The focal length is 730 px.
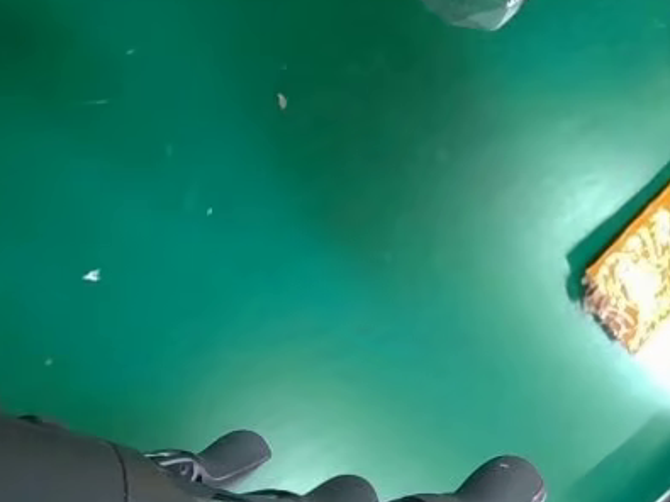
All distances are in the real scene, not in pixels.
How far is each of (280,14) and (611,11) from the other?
0.15 metres

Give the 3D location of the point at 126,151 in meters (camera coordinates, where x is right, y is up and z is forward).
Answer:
(-0.065, 0.031, 0.232)

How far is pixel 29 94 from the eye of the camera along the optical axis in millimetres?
209

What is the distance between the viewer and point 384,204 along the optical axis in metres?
0.30

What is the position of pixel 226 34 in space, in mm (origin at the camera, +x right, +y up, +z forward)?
(-33, 65, 228)

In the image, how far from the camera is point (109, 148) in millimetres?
229

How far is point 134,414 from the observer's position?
0.29 metres

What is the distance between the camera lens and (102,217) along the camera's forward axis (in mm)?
240

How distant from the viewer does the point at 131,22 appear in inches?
8.37

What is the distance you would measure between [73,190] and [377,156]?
4.40 inches

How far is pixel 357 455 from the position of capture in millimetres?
387

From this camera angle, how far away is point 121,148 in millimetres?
231

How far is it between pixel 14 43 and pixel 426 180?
0.16m

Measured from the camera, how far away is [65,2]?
0.20 meters

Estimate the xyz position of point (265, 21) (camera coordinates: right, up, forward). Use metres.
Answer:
(-0.021, 0.071, 0.232)

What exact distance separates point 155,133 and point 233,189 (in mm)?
36

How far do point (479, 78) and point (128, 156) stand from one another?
0.450ft
